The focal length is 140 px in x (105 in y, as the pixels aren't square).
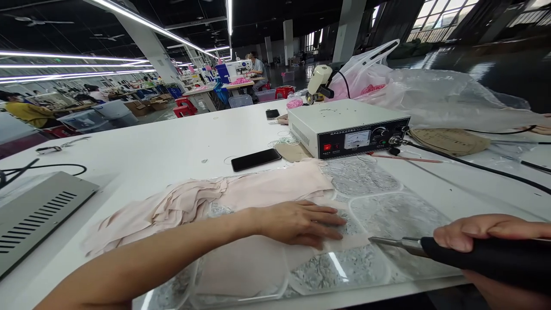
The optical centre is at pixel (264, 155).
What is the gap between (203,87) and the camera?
280.4 cm

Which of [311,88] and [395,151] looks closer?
[395,151]

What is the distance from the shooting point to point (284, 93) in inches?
128.57

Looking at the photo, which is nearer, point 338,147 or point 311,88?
point 338,147

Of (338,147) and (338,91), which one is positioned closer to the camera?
(338,147)

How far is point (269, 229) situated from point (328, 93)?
776 mm

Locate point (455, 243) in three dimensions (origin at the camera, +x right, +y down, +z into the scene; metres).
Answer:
(0.193, 0.118, 0.137)

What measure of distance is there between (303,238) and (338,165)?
0.266 meters

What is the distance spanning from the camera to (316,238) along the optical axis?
0.220 m

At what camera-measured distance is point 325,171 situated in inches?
14.67

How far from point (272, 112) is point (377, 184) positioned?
2.387 ft

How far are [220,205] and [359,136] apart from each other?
0.436 m

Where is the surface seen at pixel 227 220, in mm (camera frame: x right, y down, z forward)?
(-57, 130, 203)

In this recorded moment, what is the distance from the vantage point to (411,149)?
0.424m

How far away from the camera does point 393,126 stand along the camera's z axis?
1.250 feet

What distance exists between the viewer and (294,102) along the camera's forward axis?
84.6 centimetres

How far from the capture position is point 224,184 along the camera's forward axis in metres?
0.368

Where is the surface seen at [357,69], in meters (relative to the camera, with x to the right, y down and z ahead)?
(0.451, -0.560, 0.661)

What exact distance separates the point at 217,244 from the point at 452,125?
2.528ft

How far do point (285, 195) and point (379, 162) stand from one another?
0.306 meters

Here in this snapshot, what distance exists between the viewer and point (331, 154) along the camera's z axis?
1.303 feet
